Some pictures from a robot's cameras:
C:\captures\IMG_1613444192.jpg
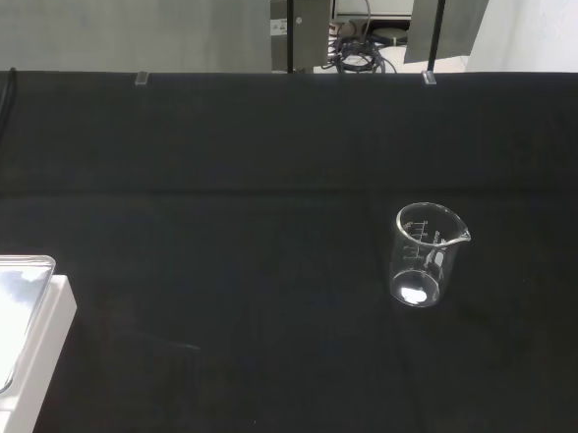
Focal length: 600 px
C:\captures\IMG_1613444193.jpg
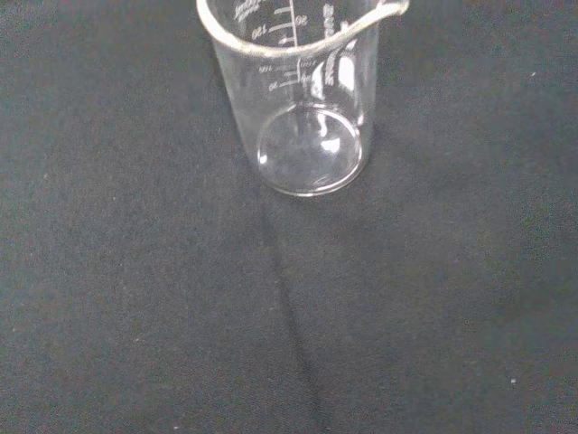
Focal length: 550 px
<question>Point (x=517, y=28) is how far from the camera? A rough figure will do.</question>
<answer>0.35 meters.</answer>
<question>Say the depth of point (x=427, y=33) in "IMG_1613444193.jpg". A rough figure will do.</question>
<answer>0.35 meters.</answer>
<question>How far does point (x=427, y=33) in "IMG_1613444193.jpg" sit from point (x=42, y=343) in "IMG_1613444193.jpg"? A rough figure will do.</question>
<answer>0.29 meters.</answer>
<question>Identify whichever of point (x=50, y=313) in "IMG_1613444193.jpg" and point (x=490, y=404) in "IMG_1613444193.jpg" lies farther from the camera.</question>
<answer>Point (x=50, y=313) in "IMG_1613444193.jpg".</answer>
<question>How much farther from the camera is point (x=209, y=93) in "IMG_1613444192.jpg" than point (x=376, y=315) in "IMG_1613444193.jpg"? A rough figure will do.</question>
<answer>0.78 meters.</answer>
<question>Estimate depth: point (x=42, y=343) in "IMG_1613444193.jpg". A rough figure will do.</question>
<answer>0.27 meters.</answer>
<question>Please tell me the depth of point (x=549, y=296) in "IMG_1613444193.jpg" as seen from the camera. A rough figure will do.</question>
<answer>0.26 meters.</answer>
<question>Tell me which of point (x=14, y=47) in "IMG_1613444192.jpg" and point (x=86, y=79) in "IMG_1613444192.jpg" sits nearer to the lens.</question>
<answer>Point (x=86, y=79) in "IMG_1613444192.jpg".</answer>
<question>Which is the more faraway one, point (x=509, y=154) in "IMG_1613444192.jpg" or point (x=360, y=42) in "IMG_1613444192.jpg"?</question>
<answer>Point (x=360, y=42) in "IMG_1613444192.jpg".</answer>
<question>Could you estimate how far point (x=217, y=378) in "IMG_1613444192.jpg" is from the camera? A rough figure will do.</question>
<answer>0.61 meters.</answer>
